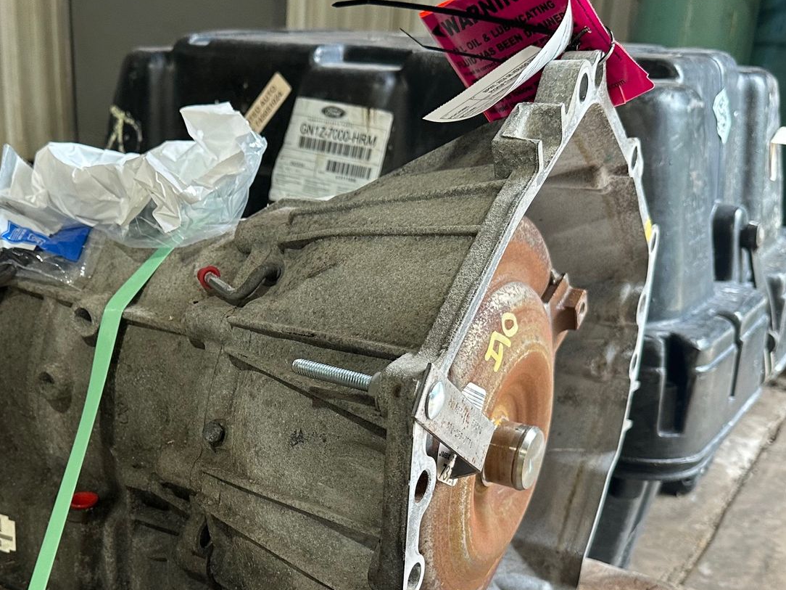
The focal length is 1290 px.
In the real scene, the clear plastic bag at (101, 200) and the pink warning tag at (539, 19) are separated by 396 millimeters, point to point.
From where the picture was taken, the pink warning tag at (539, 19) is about 893 millimeters away.
